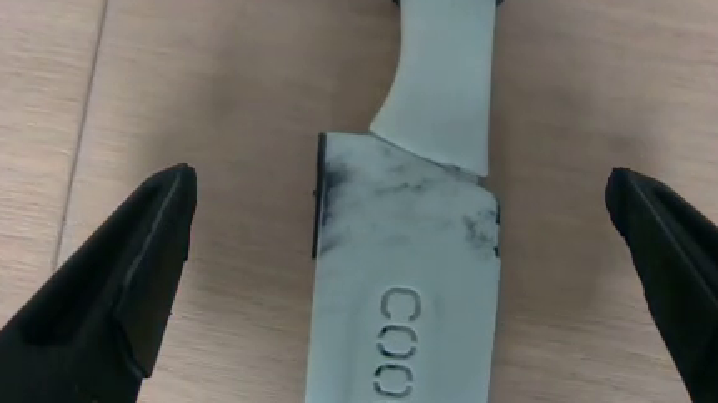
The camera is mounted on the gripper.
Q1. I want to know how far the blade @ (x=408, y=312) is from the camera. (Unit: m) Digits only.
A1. 0.130

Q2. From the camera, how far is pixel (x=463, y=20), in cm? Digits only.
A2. 13.6

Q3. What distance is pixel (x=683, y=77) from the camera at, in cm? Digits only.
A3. 15.9

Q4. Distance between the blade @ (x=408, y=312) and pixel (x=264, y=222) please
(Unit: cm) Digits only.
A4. 5.1

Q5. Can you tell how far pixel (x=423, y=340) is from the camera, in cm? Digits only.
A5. 13.0

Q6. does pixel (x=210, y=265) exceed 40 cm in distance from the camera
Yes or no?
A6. No

